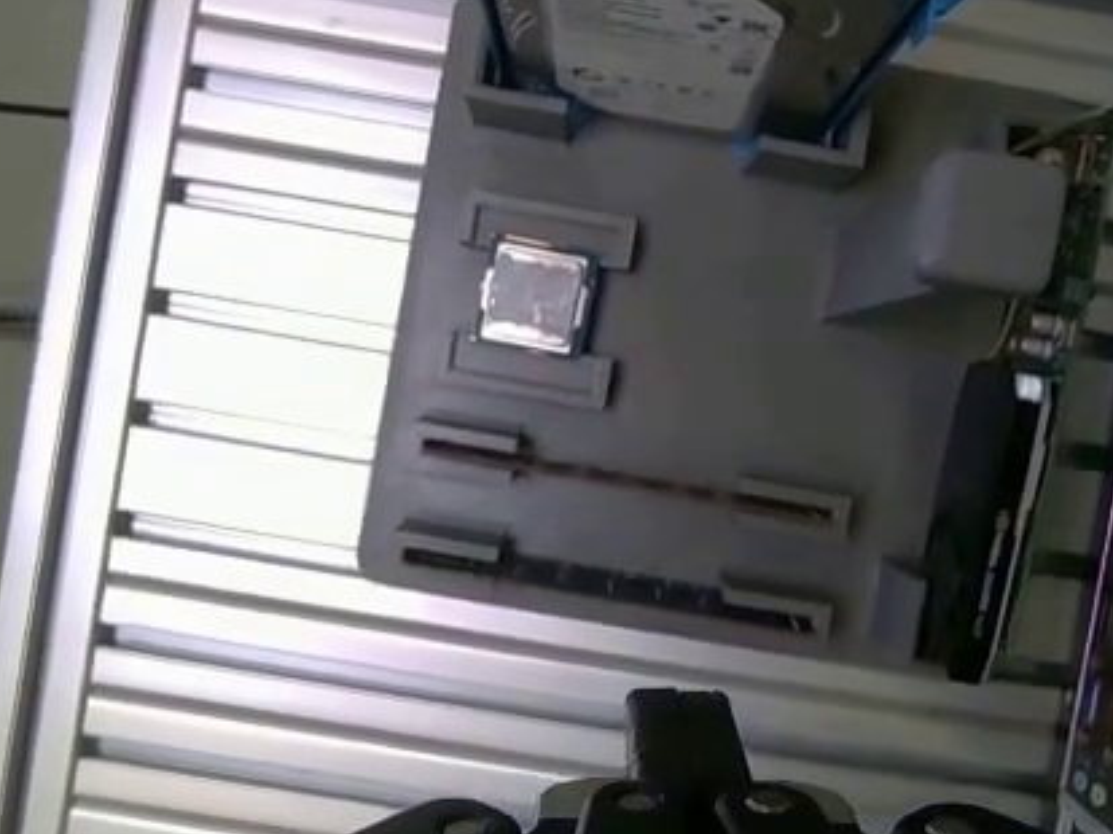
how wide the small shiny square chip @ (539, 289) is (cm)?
3.6 centimeters.

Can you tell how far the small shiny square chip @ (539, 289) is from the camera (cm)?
35.1 centimeters.

